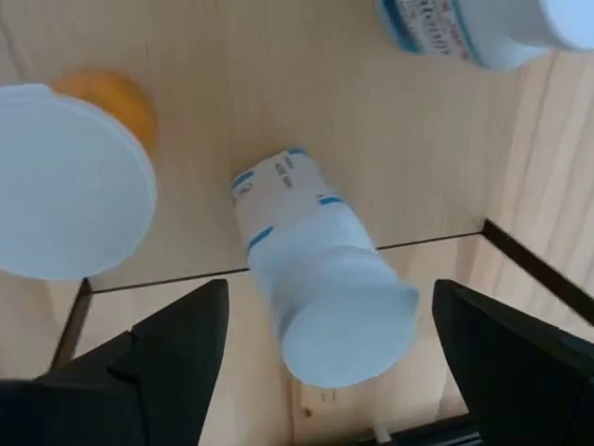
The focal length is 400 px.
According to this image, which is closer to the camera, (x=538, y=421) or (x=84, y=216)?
(x=538, y=421)

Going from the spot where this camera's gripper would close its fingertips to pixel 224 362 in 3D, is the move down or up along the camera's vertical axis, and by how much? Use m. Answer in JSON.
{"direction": "down", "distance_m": 0.077}

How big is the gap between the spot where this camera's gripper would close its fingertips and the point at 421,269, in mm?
187

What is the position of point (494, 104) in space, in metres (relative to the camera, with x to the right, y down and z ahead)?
(0.090, -0.054, 0.180)

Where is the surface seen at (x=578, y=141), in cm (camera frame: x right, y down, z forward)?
(18.8, -5.4, 26.2)

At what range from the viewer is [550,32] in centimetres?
8.1

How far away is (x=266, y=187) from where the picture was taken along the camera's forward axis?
144mm

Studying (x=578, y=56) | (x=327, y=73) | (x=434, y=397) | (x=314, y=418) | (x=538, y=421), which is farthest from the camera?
(x=434, y=397)

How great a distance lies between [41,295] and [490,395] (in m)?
0.225

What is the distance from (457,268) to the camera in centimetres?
28.8

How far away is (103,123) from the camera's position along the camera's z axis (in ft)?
0.266

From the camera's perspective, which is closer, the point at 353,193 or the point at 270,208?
the point at 270,208

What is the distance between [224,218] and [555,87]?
214 mm

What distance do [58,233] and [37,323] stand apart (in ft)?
0.564

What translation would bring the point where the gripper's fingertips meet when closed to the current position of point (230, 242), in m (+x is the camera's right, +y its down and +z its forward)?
(-0.041, -0.011, 0.070)

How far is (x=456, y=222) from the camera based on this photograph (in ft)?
0.681

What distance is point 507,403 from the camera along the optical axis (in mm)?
74

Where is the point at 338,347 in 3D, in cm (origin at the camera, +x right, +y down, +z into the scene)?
(1.1, 3.2, 10.0)

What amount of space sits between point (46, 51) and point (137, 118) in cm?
3.9

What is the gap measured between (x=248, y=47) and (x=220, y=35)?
10 millimetres

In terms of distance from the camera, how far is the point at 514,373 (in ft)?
0.236

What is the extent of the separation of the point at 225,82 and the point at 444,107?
95 millimetres

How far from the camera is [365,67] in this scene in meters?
0.158

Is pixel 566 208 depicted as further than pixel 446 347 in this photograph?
Yes

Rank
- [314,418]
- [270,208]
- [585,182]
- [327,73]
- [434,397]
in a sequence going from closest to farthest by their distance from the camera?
[270,208]
[327,73]
[585,182]
[314,418]
[434,397]

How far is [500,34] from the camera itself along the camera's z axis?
0.310ft

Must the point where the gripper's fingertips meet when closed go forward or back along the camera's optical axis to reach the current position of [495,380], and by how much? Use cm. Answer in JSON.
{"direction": "back", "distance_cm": 3.2}
